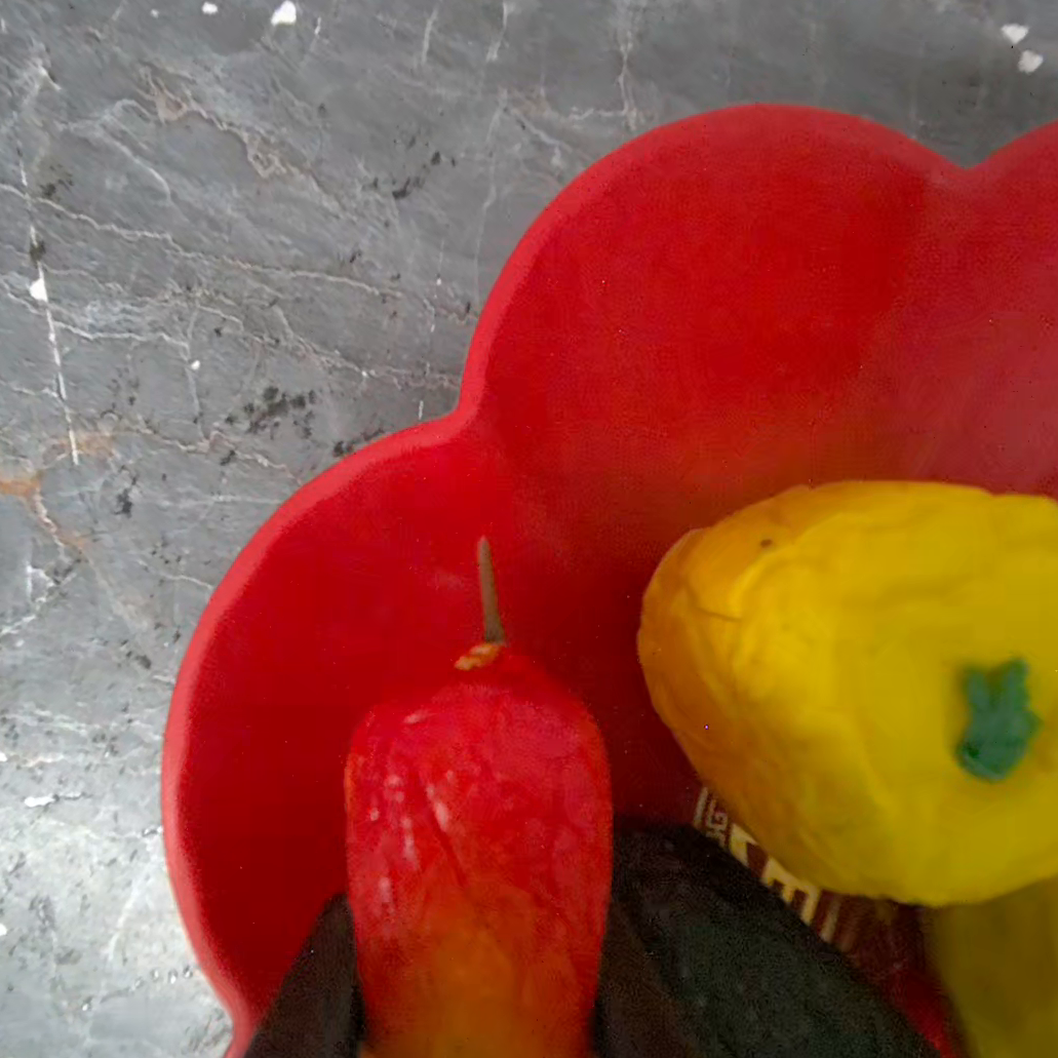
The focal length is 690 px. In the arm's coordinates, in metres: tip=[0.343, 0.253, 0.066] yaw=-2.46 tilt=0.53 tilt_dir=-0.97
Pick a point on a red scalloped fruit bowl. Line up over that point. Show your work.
Red scalloped fruit bowl: pixel (915, 288)
Spot straight below the gripper: (472, 921)
Gap right in the image: about 0.080 m
Gap up in the image: about 0.091 m
Image right, in the arm's axes = (cos(yaw), sin(yaw)) = (cos(-2.46), sin(-2.46)) = (-0.777, -0.630)
Image up, in the arm's axes = (-sin(yaw), cos(yaw)) = (0.630, -0.777)
Move = gap right * image right + gap up * image up = 0.080 * (-0.777, -0.630) + 0.091 * (0.630, -0.777) = (-0.005, -0.121) m
New position = tip + move = (0.343, 0.253) + (-0.005, -0.121) = (0.338, 0.132) m
Distance to move = sqrt((-0.005)^2 + (-0.121)^2) = 0.121 m
Already lined up (within 0.02 m)? 0.121 >= 0.02, so no
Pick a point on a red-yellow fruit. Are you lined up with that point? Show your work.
Red-yellow fruit: pixel (479, 822)
Spot straight below the gripper: (472, 921)
Gap right in the image: about -0.001 m
Gap up in the image: about 0.020 m
Image right, in the arm's axes = (cos(yaw), sin(yaw)) = (cos(-2.46), sin(-2.46)) = (-0.777, -0.630)
Image up, in the arm's axes = (-sin(yaw), cos(yaw)) = (0.630, -0.777)
Move = gap right * image right + gap up * image up = -0.001 * (-0.777, -0.630) + 0.020 * (0.630, -0.777) = (0.013, -0.015) m
New position = tip + move = (0.343, 0.253) + (0.013, -0.015) = (0.356, 0.238) m
Distance to move = sqrt(0.013^2 + (-0.015)^2) = 0.01985 m
Lined up (within 0.02 m)? 0.01985 < 0.02, so yes
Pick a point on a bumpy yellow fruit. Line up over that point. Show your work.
Bumpy yellow fruit: pixel (885, 683)
Spot straight below the gripper: (472, 921)
Gap right in the image: about 0.056 m
Gap up in the image: about 0.029 m
Image right, in the arm's axes = (cos(yaw), sin(yaw)) = (cos(-2.46), sin(-2.46)) = (-0.777, -0.630)
Image up, in the arm's axes = (-sin(yaw), cos(yaw)) = (0.630, -0.777)
Move = gap right * image right + gap up * image up = 0.056 * (-0.777, -0.630) + 0.029 * (0.630, -0.777) = (-0.025, -0.058) m
New position = tip + move = (0.343, 0.253) + (-0.025, -0.058) = (0.318, 0.195) m
Distance to move = sqrt((-0.025)^2 + (-0.058)^2) = 0.063 m
Already lined up (within 0.02 m)? 0.063 >= 0.02, so no
